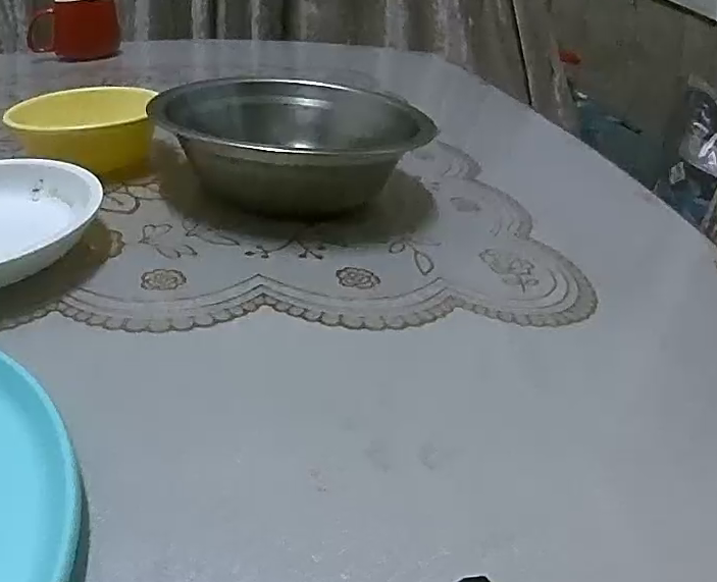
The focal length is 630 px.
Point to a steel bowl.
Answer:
(291,141)

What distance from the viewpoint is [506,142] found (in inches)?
22.82

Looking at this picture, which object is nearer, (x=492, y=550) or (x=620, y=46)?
(x=492, y=550)

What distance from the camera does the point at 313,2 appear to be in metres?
1.84

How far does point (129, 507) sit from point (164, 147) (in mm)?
335

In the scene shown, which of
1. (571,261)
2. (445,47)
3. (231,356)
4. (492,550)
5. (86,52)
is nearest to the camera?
(492,550)

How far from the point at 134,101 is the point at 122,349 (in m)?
0.28

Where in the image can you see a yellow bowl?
(82, 125)

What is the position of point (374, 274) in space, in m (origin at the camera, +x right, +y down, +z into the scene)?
(0.008, -0.008, 0.320)

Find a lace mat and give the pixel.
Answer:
(296,273)

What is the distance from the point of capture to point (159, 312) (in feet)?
0.87

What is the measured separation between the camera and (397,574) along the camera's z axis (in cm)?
17.3

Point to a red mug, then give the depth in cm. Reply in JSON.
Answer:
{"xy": [82, 23], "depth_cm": 70.0}

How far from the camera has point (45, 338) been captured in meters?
0.24

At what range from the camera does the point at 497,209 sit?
0.42 m

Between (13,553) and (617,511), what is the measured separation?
0.20 m

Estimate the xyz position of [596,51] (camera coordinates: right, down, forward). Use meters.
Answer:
(0.990, -0.954, 2.250)

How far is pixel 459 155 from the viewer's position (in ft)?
1.69

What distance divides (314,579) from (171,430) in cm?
7.5

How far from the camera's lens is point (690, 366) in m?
0.30

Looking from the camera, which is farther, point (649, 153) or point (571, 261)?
point (649, 153)
